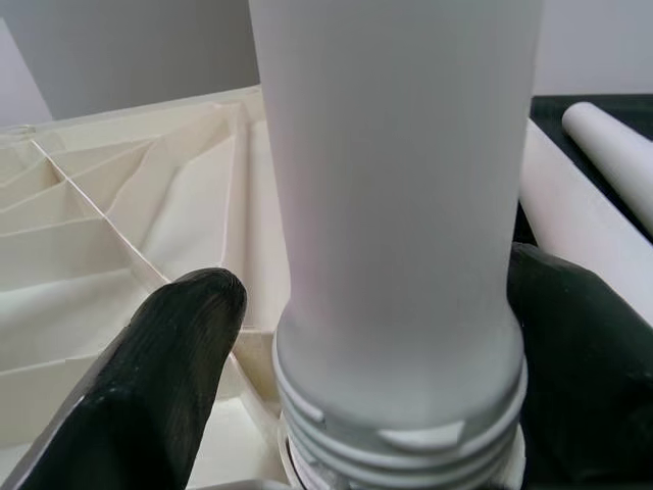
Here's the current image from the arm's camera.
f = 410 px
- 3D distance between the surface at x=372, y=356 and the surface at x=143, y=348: 0.034 metres
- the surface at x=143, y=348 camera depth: 0.061 metres
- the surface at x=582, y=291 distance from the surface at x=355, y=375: 0.039 metres
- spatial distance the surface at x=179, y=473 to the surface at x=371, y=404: 0.031 metres
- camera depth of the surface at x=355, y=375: 0.062 metres
